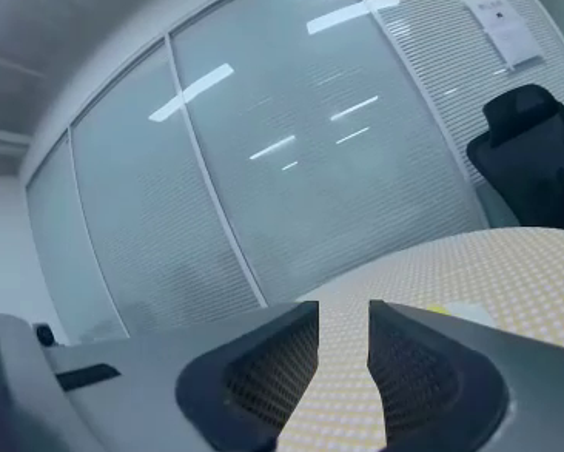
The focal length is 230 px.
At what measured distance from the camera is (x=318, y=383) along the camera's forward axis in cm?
37.8

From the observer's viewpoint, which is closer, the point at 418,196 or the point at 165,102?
the point at 418,196

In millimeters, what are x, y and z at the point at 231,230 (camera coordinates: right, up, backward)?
(-234, -23, -1119)

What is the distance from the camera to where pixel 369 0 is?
78.3 centimetres

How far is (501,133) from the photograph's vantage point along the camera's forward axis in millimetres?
559

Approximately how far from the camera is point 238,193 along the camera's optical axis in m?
1.09

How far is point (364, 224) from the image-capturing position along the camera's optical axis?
3.084 feet

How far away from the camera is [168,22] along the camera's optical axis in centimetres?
112.2

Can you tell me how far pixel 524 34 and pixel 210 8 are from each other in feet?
5.86

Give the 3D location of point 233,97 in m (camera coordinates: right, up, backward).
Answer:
(-0.258, 0.603, -1.044)

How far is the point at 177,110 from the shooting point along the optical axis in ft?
3.75

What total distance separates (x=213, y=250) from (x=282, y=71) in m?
0.91

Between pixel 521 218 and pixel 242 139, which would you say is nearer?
pixel 521 218

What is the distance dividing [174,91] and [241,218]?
0.79 metres

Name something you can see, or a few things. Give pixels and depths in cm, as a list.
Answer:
- black swivel chair (549,173): 48.4 cm

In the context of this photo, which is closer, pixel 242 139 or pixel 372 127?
pixel 372 127

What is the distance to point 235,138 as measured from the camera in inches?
41.81

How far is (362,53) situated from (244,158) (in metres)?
0.74
